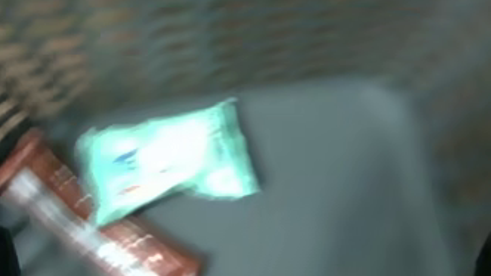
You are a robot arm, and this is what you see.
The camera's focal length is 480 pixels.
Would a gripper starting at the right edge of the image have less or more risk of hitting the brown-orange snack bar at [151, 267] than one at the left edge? Less
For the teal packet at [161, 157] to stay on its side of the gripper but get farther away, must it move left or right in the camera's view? Left
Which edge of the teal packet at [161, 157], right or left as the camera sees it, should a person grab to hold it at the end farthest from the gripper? Left
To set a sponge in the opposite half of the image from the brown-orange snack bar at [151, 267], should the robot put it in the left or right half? Right
